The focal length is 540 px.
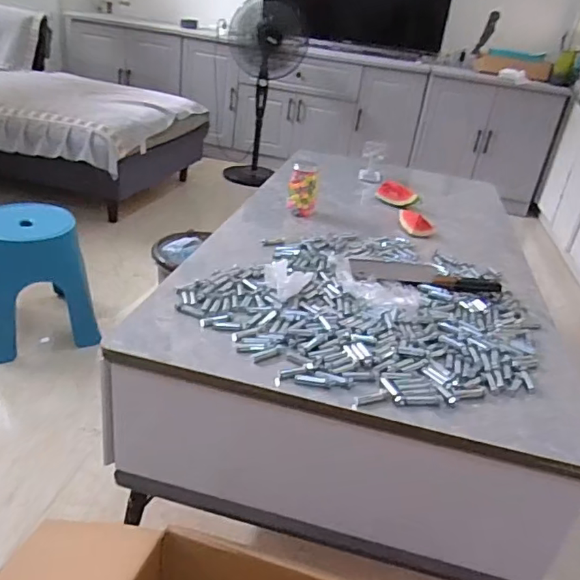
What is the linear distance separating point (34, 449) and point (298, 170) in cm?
88.2

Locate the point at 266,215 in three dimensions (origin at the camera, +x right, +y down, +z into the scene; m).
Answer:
(-0.059, -0.187, 1.350)

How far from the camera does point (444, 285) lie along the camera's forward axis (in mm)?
1035

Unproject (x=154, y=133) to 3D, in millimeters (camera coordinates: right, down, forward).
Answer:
(-579, -669, 2300)

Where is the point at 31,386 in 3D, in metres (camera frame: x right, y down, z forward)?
(-0.666, 0.249, 1.389)

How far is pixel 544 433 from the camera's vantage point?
2.375 ft

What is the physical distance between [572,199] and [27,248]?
7.520 feet

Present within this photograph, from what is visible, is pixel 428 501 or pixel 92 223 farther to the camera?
pixel 92 223

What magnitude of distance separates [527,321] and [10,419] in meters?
1.176

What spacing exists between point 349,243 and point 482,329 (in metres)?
0.387

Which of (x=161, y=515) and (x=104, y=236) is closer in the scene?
(x=161, y=515)

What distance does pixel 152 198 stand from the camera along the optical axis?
2.812 meters

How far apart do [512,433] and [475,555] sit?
0.596 feet

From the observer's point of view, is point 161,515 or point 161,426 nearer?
point 161,426

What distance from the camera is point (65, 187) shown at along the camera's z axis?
242.8 centimetres

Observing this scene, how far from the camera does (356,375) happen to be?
2.488 ft

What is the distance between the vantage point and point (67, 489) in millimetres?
1094

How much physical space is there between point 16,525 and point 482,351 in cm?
90.1

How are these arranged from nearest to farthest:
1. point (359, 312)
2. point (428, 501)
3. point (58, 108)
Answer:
1. point (428, 501)
2. point (359, 312)
3. point (58, 108)

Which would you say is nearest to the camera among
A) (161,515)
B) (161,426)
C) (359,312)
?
(161,426)

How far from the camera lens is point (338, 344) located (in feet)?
2.687

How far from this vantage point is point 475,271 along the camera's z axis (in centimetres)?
115.1

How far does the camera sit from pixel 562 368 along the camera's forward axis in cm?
88.9
